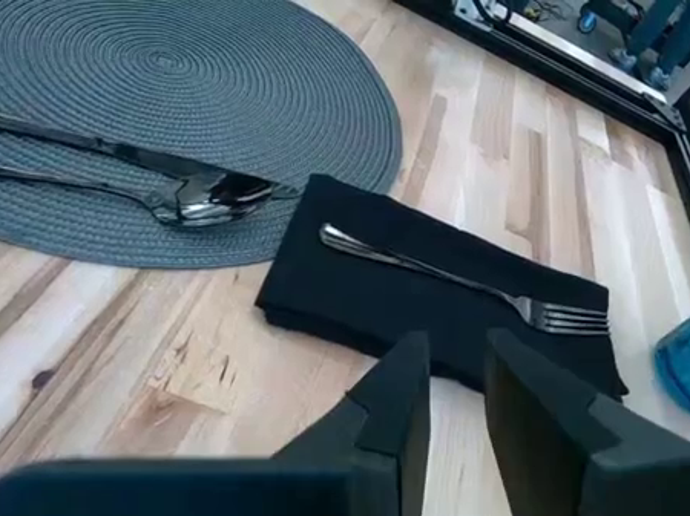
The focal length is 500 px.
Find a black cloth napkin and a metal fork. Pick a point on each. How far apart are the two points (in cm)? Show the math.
Black cloth napkin: pixel (350, 299), depth ~ 29.2 cm
Metal fork: pixel (554, 319), depth ~ 34.9 cm
Offset in the image plane ~ 13.7 cm
Depth offset = 34.9 - 29.2 = 5.7 cm
Total distance = sqrt(offset in the image plane**2 + depth offset**2) = sqrt(13.7**2 + 5.7**2) = 14.8 cm
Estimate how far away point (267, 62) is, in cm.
41.6
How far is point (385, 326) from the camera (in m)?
0.289
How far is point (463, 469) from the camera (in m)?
0.261
